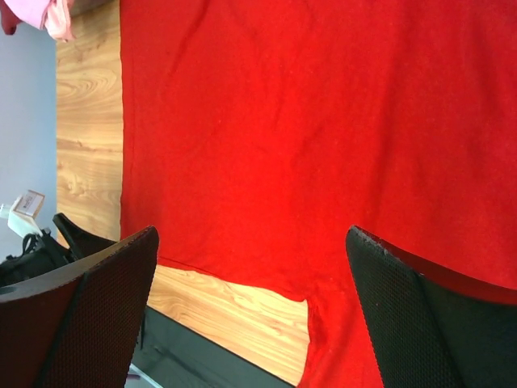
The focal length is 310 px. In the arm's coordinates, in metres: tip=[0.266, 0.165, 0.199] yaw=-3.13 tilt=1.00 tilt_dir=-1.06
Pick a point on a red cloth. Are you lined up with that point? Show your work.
Red cloth: pixel (307, 121)
Spot straight below the gripper: (367, 209)
Gap right in the picture ≈ -0.063 m
Gap up in the picture ≈ 0.089 m
Picture right, in the arm's axes = (cos(yaw), sin(yaw)) = (cos(-3.13), sin(-3.13)) = (-1.000, -0.012)
Picture up, in the arm's axes = (-sin(yaw), cos(yaw)) = (0.012, -1.000)
Move = gap right · picture right + gap up · picture up = -0.063 · (-1.000, -0.012) + 0.089 · (0.012, -1.000) = (0.064, -0.088) m
Goal = tip + move = (0.266, 0.165) + (0.064, -0.088) = (0.330, 0.077) m
Length of the move = √(0.064² + (-0.088)²) = 0.109 m
Lined up (within 0.02 m)? 0.109 ≥ 0.02, so no
